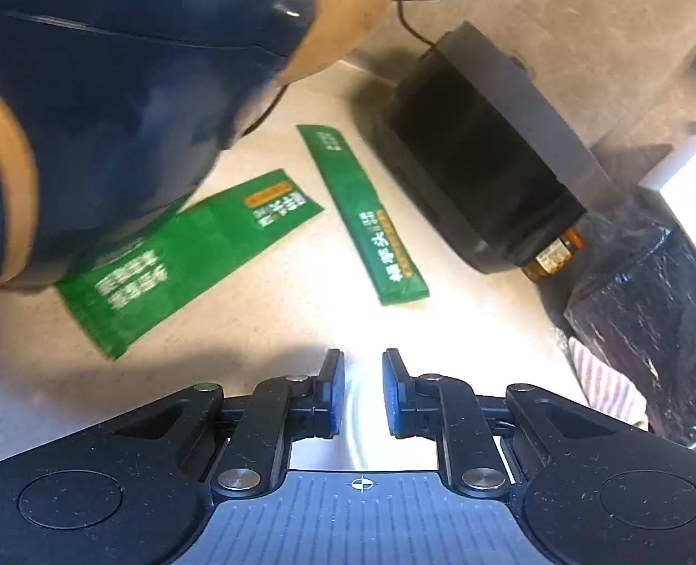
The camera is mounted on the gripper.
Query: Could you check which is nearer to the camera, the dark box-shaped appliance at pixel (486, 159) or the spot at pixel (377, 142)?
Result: The dark box-shaped appliance at pixel (486, 159) is nearer.
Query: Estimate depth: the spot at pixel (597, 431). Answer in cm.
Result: Roughly 7.0cm.
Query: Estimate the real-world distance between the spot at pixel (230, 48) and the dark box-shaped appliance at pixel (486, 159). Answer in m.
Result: I get 0.419m.
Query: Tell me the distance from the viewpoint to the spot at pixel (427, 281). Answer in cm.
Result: Around 44.0cm.
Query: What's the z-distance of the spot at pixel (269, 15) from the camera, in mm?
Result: 112mm or so.
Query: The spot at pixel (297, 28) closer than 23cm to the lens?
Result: Yep.
